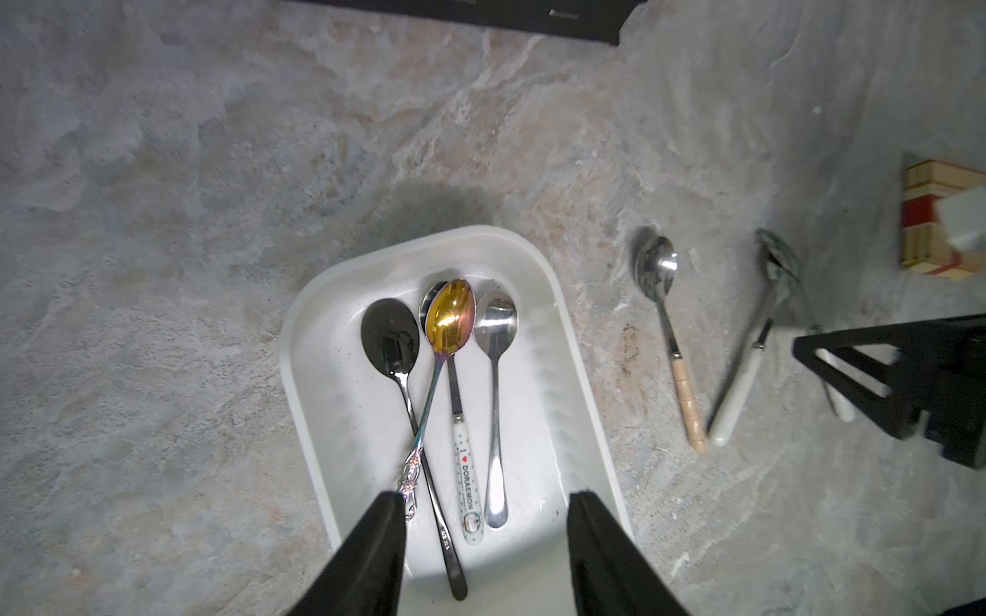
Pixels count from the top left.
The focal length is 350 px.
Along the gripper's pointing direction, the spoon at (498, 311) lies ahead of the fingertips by 161 millimeters.
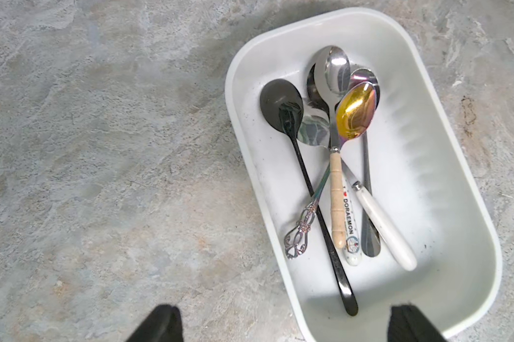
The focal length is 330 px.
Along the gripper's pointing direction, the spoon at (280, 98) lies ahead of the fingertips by 227 millimeters.
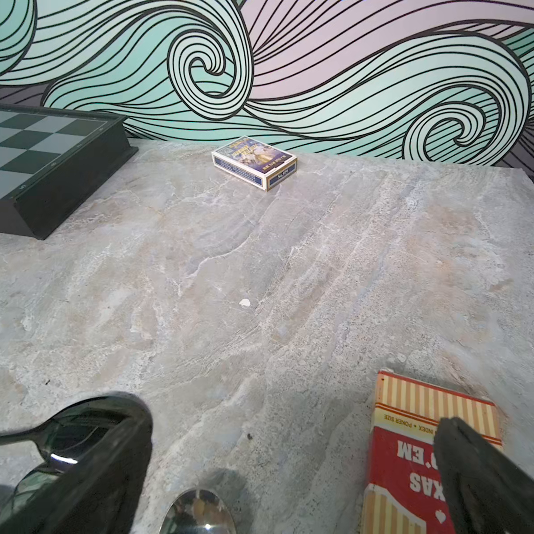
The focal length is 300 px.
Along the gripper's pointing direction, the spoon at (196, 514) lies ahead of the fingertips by 17 millimeters.
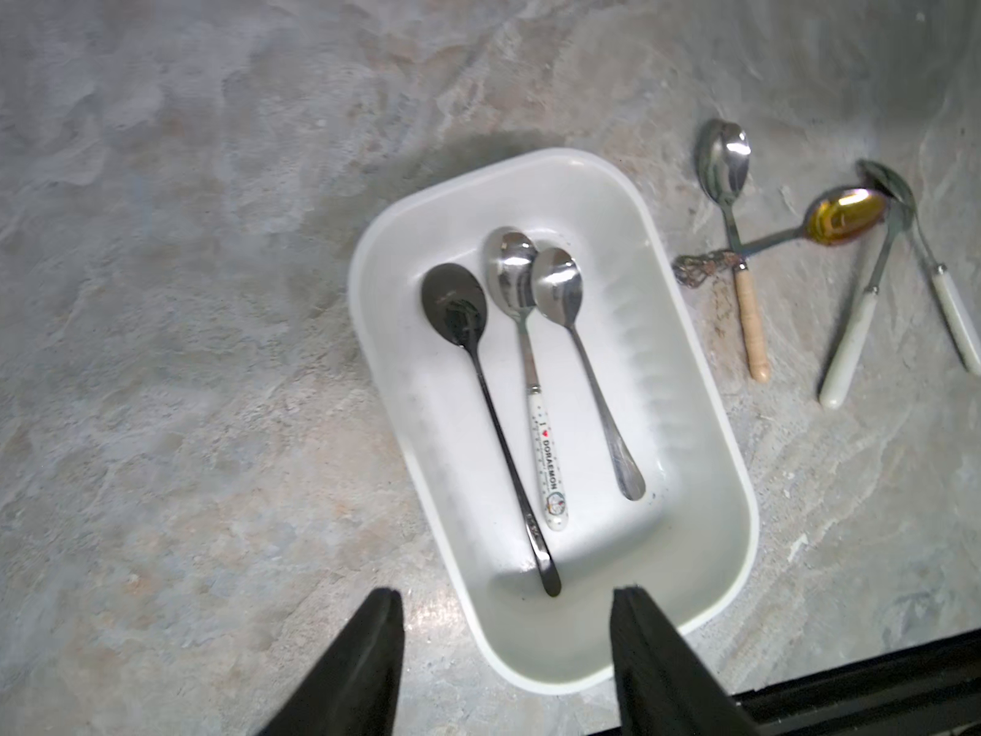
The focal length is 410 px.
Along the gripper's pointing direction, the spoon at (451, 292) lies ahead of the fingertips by 189 millimeters.
